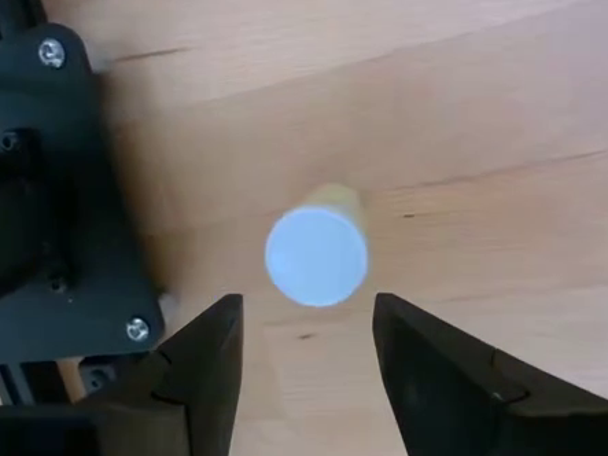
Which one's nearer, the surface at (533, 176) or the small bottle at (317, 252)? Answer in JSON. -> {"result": "small bottle at (317, 252)"}
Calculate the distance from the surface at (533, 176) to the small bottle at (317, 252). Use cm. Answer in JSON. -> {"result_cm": 9.3}
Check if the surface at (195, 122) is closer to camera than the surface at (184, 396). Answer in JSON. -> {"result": false}
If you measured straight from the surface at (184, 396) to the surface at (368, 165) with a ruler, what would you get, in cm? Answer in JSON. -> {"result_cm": 12.4}
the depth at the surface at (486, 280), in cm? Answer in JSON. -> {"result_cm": 17.1}
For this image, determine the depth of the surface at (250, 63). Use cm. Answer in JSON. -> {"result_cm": 16.5}
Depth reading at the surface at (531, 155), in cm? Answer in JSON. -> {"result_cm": 15.8}
